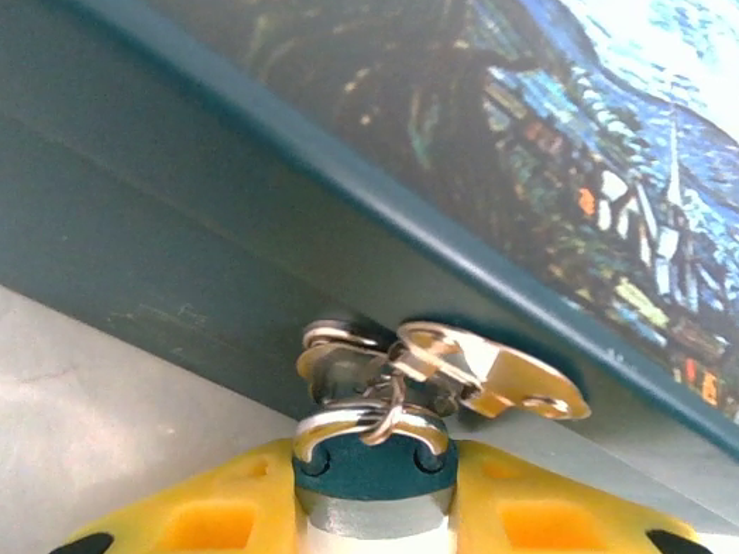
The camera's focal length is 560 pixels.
Query: Find the distance between the silvery clasp near (494, 374) and the camera. [centimeters] Round it. Number only.
Result: 6
Query: I need to know if the padlock near (374, 470) is closer than 10 cm to the camera.
Result: yes
Query: Depth reading at the spot at pixel (693, 417), in centimeters? Round it. Number only.
Result: 6
Query: How far away does the spot at pixel (459, 437) sit from the point where this was shot, in centimeters? Round it. Number only.
Result: 9
Query: How far from the camera would you say the spot at pixel (444, 450) is, in centimeters? Round it. Number only.
Result: 8
Query: i need the depth for the spot at pixel (158, 465)
[centimeters] Round it. Number only.
Result: 9
Query: From this vantage point, how far off is the spot at pixel (540, 484), in centimeters? Round it. Number only.
Result: 8
Query: At what distance from the camera does the spot at pixel (656, 532) appear, in centimeters? Round it. Number only.
Result: 6
